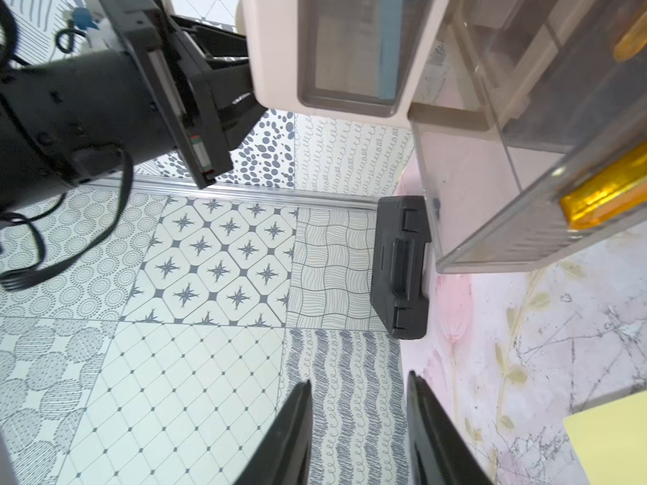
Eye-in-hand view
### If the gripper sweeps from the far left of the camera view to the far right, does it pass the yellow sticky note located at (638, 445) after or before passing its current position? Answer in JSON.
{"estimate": "after"}

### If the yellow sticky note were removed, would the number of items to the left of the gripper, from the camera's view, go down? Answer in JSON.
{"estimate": "no"}

